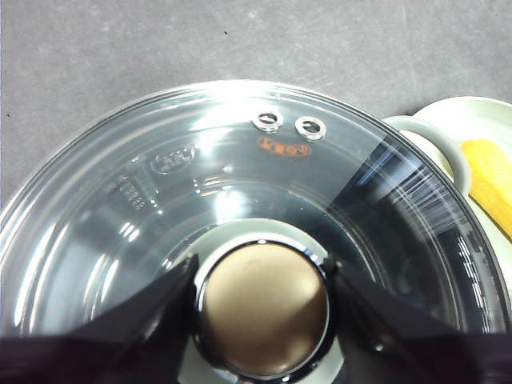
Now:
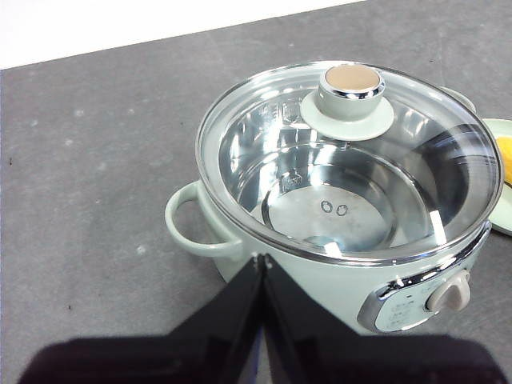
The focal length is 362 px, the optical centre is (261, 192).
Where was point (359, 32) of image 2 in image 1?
out of view
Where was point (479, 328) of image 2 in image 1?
out of view
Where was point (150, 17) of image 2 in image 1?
out of view
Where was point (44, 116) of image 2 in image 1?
out of view
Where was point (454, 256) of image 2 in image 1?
out of view
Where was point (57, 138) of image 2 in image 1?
out of view
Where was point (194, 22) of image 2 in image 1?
out of view
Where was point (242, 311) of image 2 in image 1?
on the gripper
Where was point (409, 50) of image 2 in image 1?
out of view
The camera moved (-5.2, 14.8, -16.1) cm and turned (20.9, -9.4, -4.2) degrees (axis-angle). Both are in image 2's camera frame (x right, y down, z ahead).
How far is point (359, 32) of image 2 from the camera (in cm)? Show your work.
In image 1: out of view, so can't triangulate
Depth by eye ≈ 72.9 cm
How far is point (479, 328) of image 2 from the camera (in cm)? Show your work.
In image 1: out of view, so can't triangulate
Depth by eye ≈ 33.1 cm
